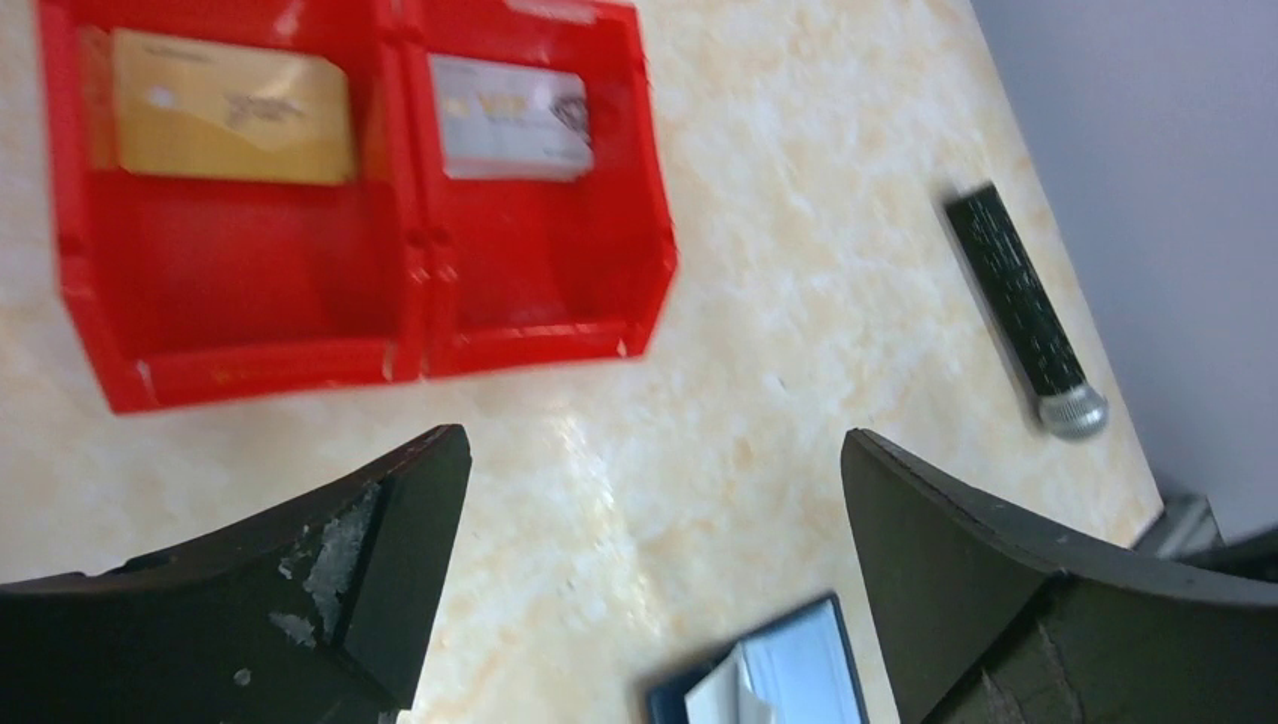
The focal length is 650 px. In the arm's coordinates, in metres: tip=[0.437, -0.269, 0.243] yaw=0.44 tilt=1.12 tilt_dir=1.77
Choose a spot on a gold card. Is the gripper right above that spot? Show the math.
Gold card: pixel (232, 112)
Spot straight below the gripper: (464, 472)
Error right in the image ≈ -0.121 m
Error up in the image ≈ 0.160 m
Image right, in the arm's axes = (cos(yaw), sin(yaw)) = (cos(0.44), sin(0.44)) = (0.905, 0.426)
Image up, in the arm's axes = (-sin(yaw), cos(yaw)) = (-0.426, 0.905)
Move = error right × image right + error up × image up = -0.121 × (0.905, 0.426) + 0.160 × (-0.426, 0.905) = (-0.178, 0.093) m
Target = tip + move = (0.437, -0.269) + (-0.178, 0.093) = (0.259, -0.176) m
Distance to move = √((-0.178)² + 0.093²) = 0.201 m
Lined up (within 0.02 m)? 0.201 ≥ 0.02, so no
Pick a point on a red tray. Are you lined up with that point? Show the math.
Red tray: pixel (250, 287)
Spot straight below the gripper: (464, 472)
Error right in the image ≈ -0.106 m
Error up in the image ≈ 0.084 m
Image right, in the arm's axes = (cos(yaw), sin(yaw)) = (cos(0.44), sin(0.44)) = (0.905, 0.426)
Image up, in the arm's axes = (-sin(yaw), cos(yaw)) = (-0.426, 0.905)
Move = error right × image right + error up × image up = -0.106 × (0.905, 0.426) + 0.084 × (-0.426, 0.905) = (-0.132, 0.031) m
Target = tip + move = (0.437, -0.269) + (-0.132, 0.031) = (0.305, -0.238) m
Distance to move = √((-0.132)² + 0.031²) = 0.136 m
Lined up (within 0.02 m)? 0.136 ≥ 0.02, so no
